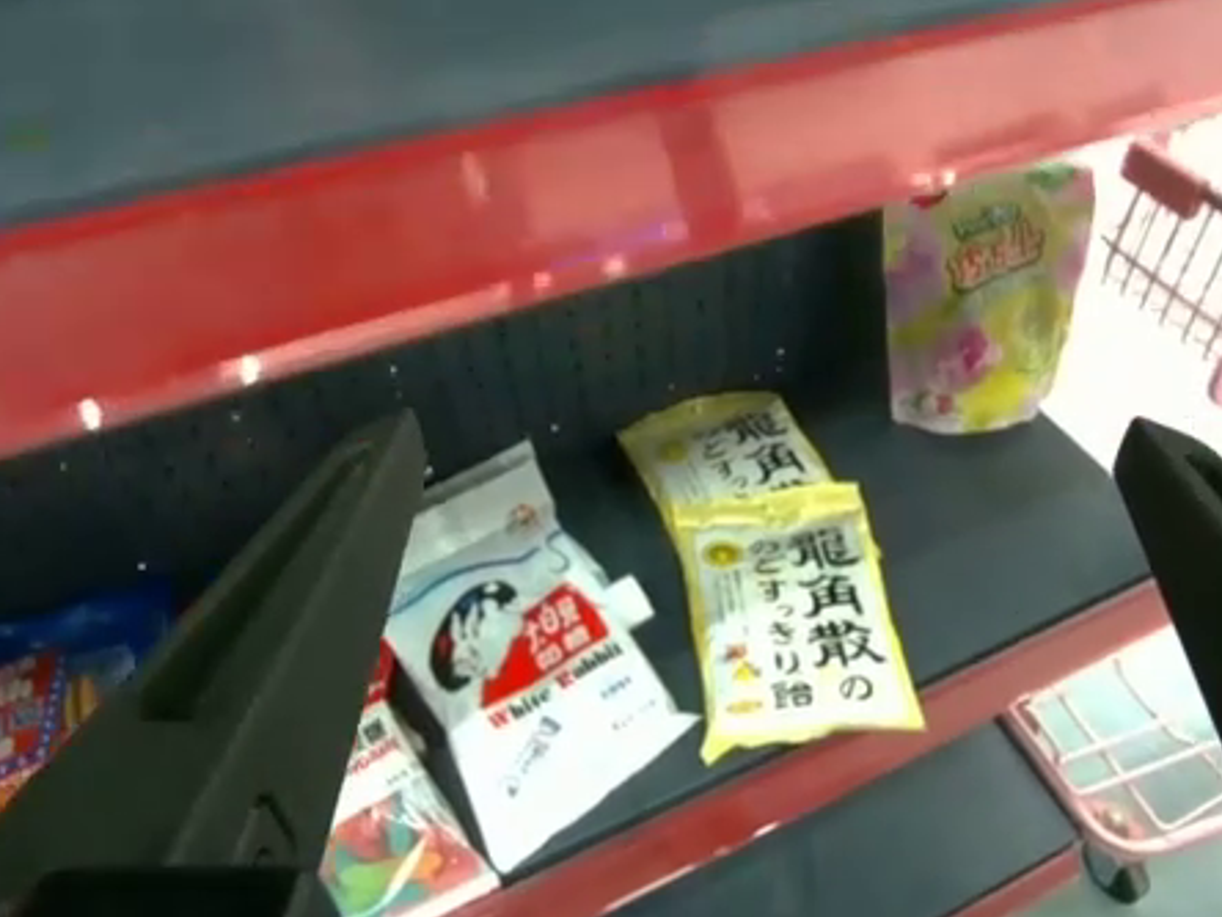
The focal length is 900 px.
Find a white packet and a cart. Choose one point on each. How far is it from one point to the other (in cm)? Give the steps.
White packet: pixel (540, 689), depth ≈ 52.1 cm
Cart: pixel (1124, 736), depth ≈ 96.5 cm
Difference across the image ≈ 56.3 cm
Depth difference = 96.5 − 52.1 = 44.4 cm
Total distance = √(difference across the image² + depth difference²) = √(56.3² + 44.4²) = 71.7 cm
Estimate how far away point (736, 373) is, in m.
0.718
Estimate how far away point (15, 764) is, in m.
0.491
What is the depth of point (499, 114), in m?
0.202
